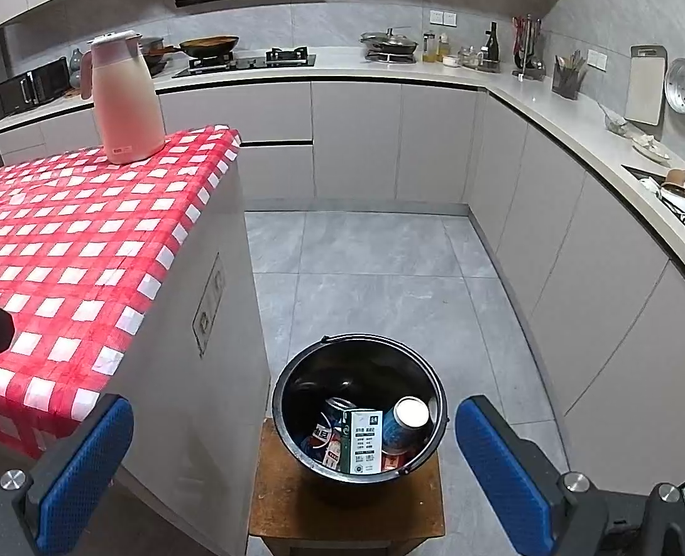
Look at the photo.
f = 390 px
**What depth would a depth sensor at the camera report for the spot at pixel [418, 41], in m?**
1.99 m

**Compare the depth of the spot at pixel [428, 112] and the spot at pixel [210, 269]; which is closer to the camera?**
the spot at pixel [210, 269]

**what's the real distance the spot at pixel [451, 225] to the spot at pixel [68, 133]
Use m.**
2.27 m

